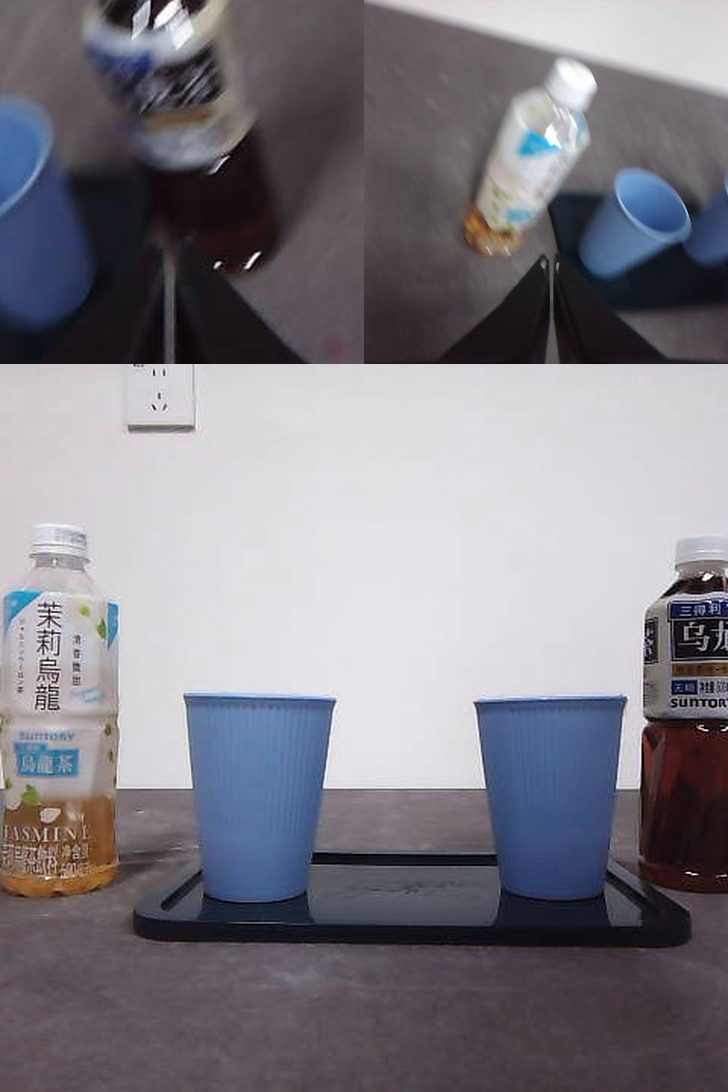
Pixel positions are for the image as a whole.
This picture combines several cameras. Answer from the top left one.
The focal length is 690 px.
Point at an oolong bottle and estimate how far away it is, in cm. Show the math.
Pixel: (177, 86)
Edges: (114, 99), (240, 72)
Size in the image = √((240 − 114)² + (99 − 72)²) = 129 px
True size ≈ 5.2 cm
Distance from the camera = focal length × true size / size in the image = 690 × 5.2 / 129 = 27.8 cm
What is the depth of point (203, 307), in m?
0.095
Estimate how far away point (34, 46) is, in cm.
57.0
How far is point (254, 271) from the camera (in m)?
0.373
